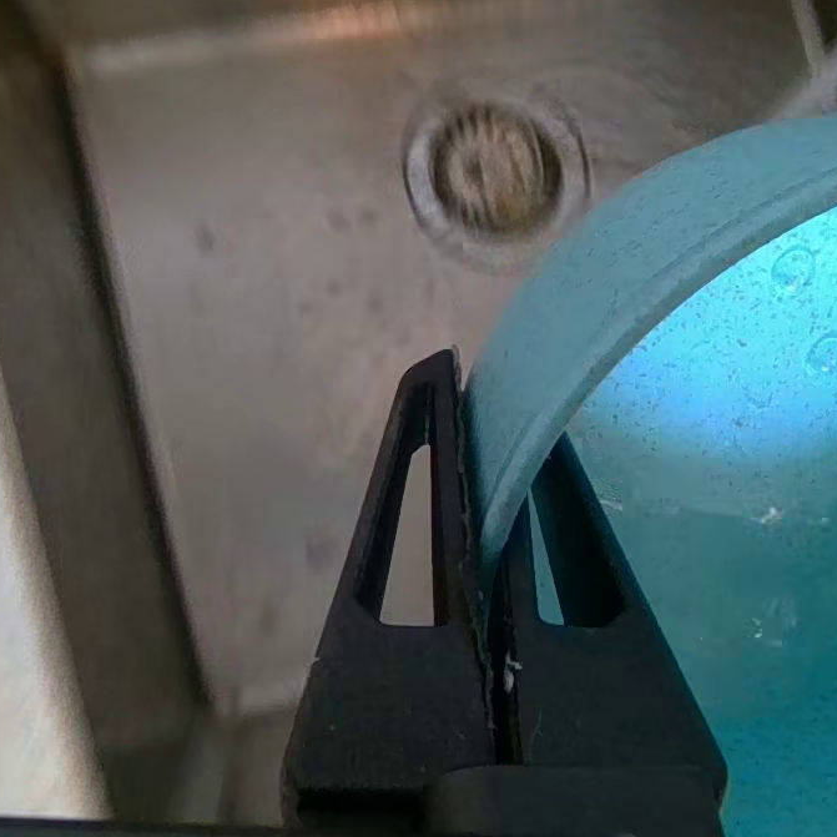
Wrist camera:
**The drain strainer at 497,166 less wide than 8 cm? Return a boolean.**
false

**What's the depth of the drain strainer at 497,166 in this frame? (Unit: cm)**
Its depth is about 48.1 cm.

